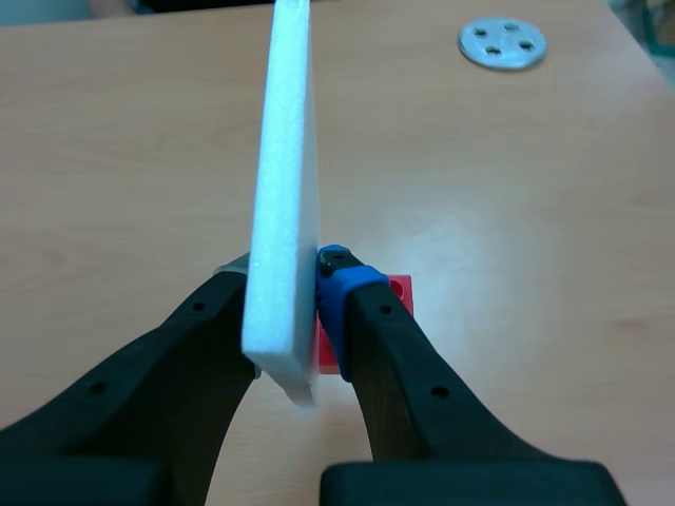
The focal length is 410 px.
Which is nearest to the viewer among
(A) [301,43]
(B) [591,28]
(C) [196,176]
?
(A) [301,43]

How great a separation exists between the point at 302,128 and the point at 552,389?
8.11 inches

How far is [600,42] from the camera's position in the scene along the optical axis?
37.8cm

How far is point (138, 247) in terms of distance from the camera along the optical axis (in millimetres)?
270

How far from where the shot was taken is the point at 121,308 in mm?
247

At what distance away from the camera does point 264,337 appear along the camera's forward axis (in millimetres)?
68

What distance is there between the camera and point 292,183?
7.8 centimetres

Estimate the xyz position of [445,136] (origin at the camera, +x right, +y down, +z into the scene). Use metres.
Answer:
(0.078, -0.089, 0.319)

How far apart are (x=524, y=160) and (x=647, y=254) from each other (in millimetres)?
101

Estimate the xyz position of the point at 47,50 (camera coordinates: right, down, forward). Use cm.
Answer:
(-28.3, -19.2, 38.9)

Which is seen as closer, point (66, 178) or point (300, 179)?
point (300, 179)

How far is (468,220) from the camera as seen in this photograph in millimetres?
277

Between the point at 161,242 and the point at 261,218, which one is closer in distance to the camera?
the point at 261,218

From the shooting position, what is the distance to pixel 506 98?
0.340 m

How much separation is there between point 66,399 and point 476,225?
25.3cm

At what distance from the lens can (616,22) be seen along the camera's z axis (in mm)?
397

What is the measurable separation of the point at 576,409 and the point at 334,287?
0.181m

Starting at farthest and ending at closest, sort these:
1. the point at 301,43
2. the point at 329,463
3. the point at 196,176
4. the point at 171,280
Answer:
the point at 196,176
the point at 171,280
the point at 329,463
the point at 301,43

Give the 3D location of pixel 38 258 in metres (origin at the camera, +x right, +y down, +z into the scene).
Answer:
(-0.200, 0.005, 0.266)

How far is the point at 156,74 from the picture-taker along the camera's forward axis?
1.201 feet

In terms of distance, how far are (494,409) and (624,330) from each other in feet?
0.307

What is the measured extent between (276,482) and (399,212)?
0.577ft

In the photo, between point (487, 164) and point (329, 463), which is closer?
point (329, 463)
